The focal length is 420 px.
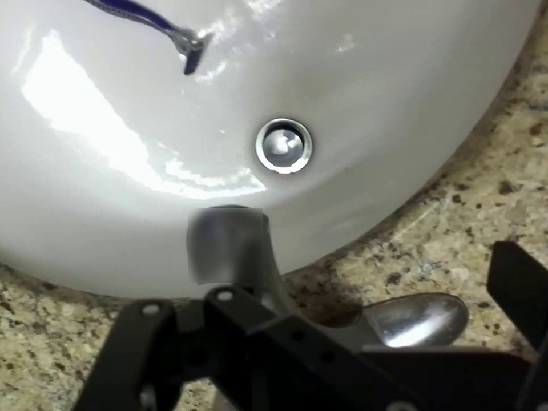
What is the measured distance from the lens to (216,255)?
0.182m

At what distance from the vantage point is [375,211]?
10.07 inches

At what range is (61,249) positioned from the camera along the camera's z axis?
33.1cm

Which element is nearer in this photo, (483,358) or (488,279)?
(483,358)

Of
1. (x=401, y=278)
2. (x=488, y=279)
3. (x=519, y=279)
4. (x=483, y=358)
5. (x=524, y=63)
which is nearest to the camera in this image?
(x=483, y=358)

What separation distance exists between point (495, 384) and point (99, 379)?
81 millimetres

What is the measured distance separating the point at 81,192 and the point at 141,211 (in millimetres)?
49

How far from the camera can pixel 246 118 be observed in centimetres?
37.1

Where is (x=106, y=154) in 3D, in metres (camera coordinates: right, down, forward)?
(-0.141, -0.043, 0.364)

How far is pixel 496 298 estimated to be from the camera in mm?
150

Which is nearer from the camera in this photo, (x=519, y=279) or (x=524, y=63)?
(x=519, y=279)

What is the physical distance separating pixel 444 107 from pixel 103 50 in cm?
26.1

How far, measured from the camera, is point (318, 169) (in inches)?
14.70

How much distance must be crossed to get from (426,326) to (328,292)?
0.062 meters

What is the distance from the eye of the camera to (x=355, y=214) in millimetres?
265

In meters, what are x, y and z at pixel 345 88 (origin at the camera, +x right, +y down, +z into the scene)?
(0.058, -0.096, 0.339)

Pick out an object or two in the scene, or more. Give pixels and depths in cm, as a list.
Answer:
- basin (374, 96): 32.9 cm

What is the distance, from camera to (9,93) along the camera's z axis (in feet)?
1.072
